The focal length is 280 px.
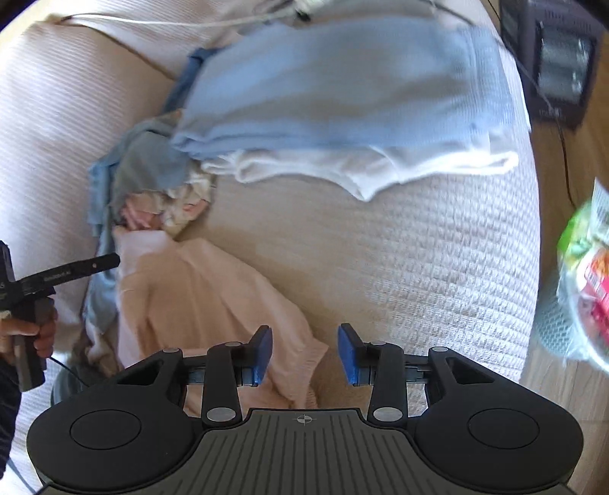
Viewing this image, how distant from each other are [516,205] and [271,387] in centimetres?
24.9

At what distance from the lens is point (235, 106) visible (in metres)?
0.257

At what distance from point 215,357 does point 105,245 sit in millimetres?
403

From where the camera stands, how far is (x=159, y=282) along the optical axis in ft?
0.947

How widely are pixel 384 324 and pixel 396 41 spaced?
235 mm

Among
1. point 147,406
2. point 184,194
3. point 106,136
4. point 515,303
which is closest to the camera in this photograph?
point 147,406

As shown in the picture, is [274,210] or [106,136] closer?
[274,210]

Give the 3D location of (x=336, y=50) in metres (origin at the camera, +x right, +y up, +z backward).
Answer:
(0.028, 0.196, -0.208)

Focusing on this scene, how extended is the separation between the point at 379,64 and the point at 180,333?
0.321m

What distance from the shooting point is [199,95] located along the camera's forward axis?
0.281 meters

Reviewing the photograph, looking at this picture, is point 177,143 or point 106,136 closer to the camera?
point 177,143

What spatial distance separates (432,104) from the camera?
0.169m

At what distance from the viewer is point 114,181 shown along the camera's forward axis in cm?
31.0

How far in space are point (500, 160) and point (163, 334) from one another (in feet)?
1.195

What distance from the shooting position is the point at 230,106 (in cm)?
26.0

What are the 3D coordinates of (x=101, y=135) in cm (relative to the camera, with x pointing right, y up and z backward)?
(-36.2, 22.5, -36.9)

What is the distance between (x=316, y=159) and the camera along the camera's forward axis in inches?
9.46

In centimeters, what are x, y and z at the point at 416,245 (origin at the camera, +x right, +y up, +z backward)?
(8.4, 1.3, -20.4)

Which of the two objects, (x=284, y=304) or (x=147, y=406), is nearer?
(x=147, y=406)

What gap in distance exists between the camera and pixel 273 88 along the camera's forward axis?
0.238 m

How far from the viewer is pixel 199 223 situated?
0.329 meters

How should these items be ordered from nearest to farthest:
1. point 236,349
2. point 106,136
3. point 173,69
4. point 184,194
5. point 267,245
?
point 236,349
point 267,245
point 184,194
point 106,136
point 173,69

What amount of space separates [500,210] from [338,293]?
5.96 inches
